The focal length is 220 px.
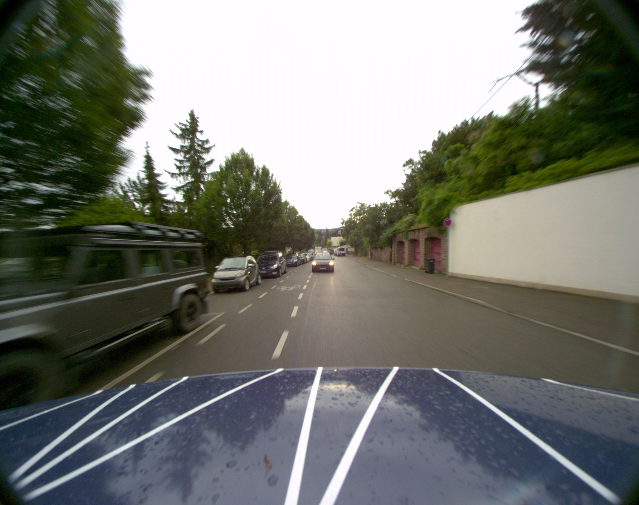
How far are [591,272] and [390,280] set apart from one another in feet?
25.2

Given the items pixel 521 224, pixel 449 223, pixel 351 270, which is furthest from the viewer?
pixel 351 270

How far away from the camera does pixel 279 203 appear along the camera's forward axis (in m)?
17.1

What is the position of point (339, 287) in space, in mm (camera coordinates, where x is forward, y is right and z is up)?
(10451, 887, -1493)

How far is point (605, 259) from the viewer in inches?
215

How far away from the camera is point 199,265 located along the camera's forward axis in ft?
18.1

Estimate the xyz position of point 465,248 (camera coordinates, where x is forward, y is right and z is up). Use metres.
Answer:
(10.68, 6.88, 0.32)

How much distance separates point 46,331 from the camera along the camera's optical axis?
2341 millimetres

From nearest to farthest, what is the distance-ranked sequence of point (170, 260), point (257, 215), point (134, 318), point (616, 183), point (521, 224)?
point (134, 318), point (170, 260), point (616, 183), point (521, 224), point (257, 215)

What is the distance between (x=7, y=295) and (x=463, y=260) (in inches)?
526

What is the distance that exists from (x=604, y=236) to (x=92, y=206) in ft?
37.4

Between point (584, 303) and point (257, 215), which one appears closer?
point (584, 303)

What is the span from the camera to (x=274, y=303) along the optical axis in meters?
7.50

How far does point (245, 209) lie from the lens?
15294 mm

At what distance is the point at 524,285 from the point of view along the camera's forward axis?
7.62m

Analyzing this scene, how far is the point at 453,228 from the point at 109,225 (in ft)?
58.7

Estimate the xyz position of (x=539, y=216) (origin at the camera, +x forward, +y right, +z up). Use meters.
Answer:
(7.04, 6.85, 1.20)

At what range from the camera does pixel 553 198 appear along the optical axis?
21.7 ft

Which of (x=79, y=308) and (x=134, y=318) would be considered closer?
(x=79, y=308)

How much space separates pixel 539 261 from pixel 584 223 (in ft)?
5.32

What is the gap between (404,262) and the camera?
68.6 ft

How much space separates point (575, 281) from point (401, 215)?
19.3m

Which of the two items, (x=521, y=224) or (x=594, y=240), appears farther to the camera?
(x=521, y=224)
